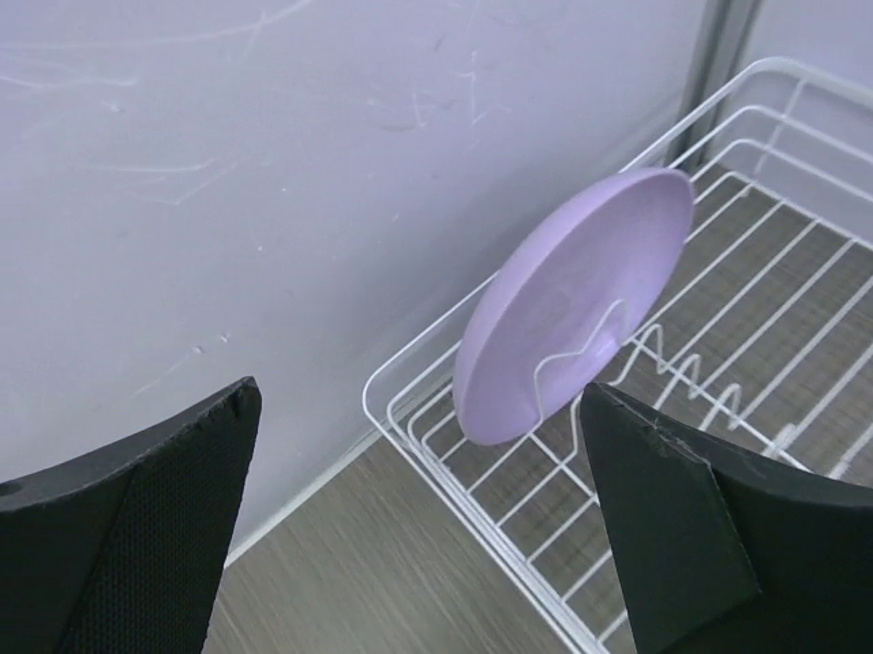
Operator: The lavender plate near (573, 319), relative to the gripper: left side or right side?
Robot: Right
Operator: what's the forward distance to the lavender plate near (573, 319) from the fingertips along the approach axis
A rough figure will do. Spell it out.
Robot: One hundred forty-four millimetres
